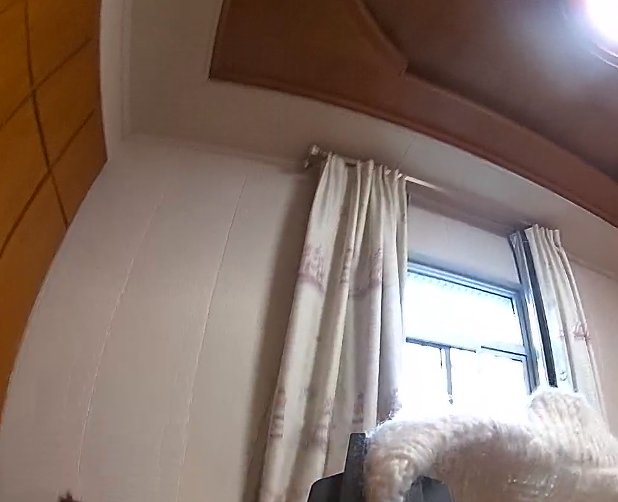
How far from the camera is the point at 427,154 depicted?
2223 mm

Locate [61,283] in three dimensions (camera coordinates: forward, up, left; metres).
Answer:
(1.581, -0.077, 1.138)

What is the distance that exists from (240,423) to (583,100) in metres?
2.402

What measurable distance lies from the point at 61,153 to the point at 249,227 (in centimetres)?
101.4

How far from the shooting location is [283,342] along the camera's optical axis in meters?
1.651

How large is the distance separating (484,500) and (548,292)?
242.1 cm

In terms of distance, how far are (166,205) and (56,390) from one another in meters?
1.043

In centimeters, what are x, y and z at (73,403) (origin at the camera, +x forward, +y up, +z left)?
(128.6, -51.8, 94.7)

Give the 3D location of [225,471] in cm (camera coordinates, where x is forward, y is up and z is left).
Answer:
(127.0, -77.4, 33.0)

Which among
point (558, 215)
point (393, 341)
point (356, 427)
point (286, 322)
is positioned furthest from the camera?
point (558, 215)

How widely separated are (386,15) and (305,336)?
1.548 m

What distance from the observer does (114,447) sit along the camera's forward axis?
123.0 centimetres

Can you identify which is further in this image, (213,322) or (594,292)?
(594,292)

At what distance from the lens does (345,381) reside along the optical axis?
4.718 ft

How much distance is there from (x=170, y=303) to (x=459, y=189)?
1792 mm

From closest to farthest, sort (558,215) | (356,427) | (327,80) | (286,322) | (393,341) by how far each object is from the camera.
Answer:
(356,427), (393,341), (286,322), (327,80), (558,215)

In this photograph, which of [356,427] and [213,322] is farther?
[213,322]

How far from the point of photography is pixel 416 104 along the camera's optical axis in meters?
2.030

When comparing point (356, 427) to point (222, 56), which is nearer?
point (356, 427)

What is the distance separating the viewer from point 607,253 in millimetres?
2522

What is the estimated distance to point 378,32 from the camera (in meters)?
1.733

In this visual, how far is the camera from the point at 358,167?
2.187 m

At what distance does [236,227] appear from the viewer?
6.487ft
